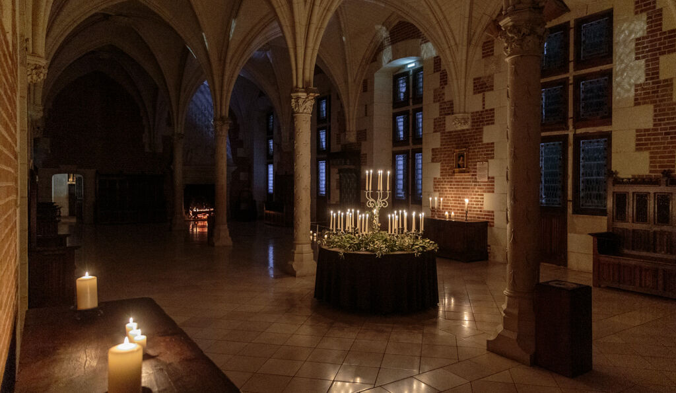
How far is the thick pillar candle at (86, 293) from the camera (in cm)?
237.5
